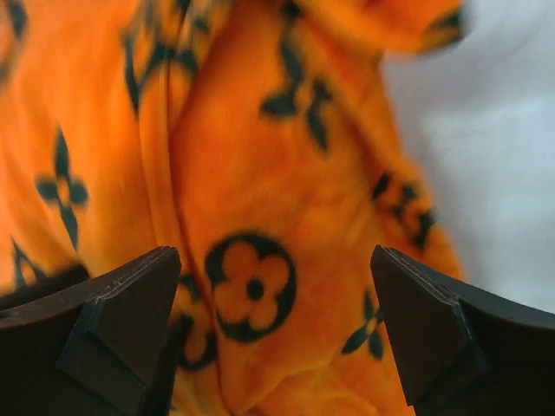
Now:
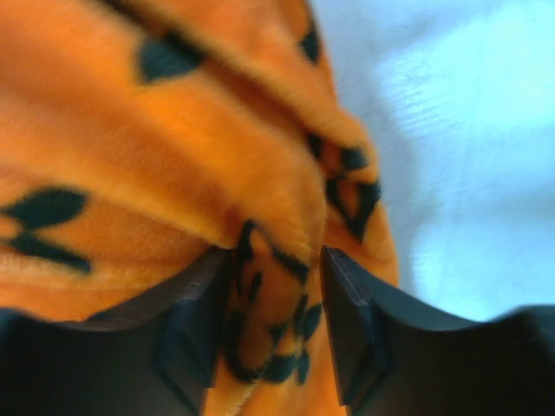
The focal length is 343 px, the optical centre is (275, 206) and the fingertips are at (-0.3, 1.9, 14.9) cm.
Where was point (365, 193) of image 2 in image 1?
[424, 218]
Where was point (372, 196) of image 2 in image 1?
[429, 220]
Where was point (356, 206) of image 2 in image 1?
[418, 227]
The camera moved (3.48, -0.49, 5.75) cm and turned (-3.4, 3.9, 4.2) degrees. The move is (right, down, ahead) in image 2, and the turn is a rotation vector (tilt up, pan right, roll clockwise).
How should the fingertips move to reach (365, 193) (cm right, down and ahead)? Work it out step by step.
In image 1: (424, 218)
Lens distortion: small
Without the rotation = (424, 218) rotated by (3.4, -3.9, -4.2) degrees = (397, 188)
Disparity in x = 397 − 365 = 32 px
Pixels from centre = 397 − 275 = 122 px
Depth = (focal length × move right − pixels from centre × move ahead) / disparity = (343 × 3.48 − 122 × 5.75) / 32 = (1193.64 − 701.5) / 32 = 492.14 / 32 = 15.4 cm
Right of the camera = (x − centre x) × depth / focal length = (365 − 275) × 15.4 / 343 = 4.0 cm
Down from the camera = (y − centre y) × depth / focal length = (193 − 206) × 15.4 / 343 = -0.6 cm
Offset = (right, down, depth) − fingertips = (4.0, -0.6, 15.4) − (-0.3, 1.9, 14.9) = (4.3, -2.5, 0.5) cm
Is that point where the fingertips would close? no
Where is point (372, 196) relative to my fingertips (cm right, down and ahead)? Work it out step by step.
In image 1: (429, 220)
Lens distortion: small
Without the rotation = (429, 220) rotated by (3.4, -3.9, -4.2) degrees = (402, 189)
Disparity in x = 402 − 372 = 30 px
Pixels from centre = 402 − 275 = 127 px
Depth = (focal length × move right − pixels from centre × move ahead) / disparity = (343 × 3.48 − 127 × 5.75) / 30 = (1193.64 − 730.25) / 30 = 463.39 / 30 = 15.4 cm
Right of the camera = (x − centre x) × depth / focal length = (372 − 275) × 15.4 / 343 = 4.4 cm
Down from the camera = (y − centre y) × depth / focal length = (196 − 206) × 15.4 / 343 = -0.4 cm
Offset = (right, down, depth) − fingertips = (4.4, -0.4, 15.4) − (-0.3, 1.9, 14.9) = (4.7, -2.3, 0.5) cm
Is that point where the fingertips would close? no
